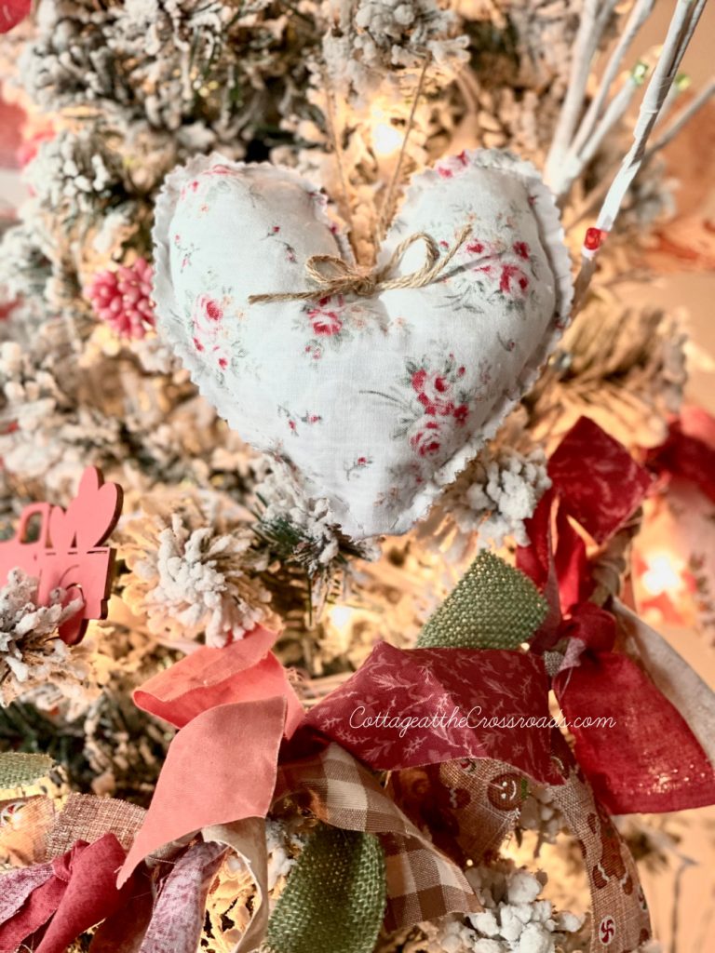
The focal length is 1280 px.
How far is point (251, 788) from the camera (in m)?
0.34
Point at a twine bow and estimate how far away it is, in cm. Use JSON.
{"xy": [371, 278], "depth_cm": 39.6}
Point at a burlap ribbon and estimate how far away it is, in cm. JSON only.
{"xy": [486, 609], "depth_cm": 39.0}
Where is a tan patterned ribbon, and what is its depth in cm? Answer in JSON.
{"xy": [392, 827], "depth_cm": 35.5}
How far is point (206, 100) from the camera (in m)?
0.48
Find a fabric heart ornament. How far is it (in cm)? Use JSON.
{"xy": [354, 348], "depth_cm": 37.3}
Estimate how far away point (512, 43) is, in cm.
49.1
